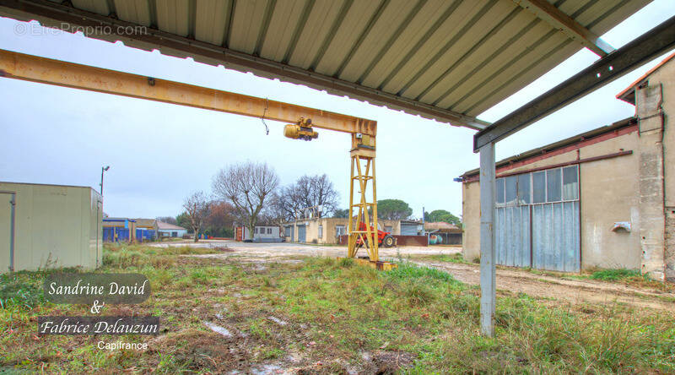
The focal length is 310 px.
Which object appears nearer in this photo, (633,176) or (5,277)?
(5,277)

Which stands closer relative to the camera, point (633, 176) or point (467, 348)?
point (467, 348)

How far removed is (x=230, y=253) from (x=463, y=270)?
12148 mm

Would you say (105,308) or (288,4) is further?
(105,308)

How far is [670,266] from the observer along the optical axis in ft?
25.5

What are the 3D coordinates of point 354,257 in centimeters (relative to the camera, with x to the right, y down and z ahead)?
(64, 257, 1138)

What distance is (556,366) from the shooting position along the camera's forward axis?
2.21 meters

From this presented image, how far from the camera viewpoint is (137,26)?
223cm

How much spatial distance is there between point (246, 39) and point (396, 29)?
1170 millimetres

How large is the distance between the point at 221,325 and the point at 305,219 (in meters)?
34.7

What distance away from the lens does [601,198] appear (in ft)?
31.3

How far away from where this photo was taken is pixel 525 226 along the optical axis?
1184cm

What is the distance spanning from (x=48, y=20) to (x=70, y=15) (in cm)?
14

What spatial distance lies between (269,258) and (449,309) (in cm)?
1141

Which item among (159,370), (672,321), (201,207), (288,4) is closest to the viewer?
(288,4)

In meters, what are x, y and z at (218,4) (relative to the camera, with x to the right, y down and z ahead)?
(-0.81, -1.25, 2.11)

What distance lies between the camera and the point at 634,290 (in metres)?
7.24

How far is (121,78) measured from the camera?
7215mm

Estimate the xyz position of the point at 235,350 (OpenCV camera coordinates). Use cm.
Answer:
(-104, 166, 315)

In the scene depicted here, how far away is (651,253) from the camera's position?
26.7ft

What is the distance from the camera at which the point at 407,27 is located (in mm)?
2350

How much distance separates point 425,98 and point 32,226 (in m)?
8.99

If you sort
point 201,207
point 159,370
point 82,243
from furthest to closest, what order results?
point 201,207
point 82,243
point 159,370
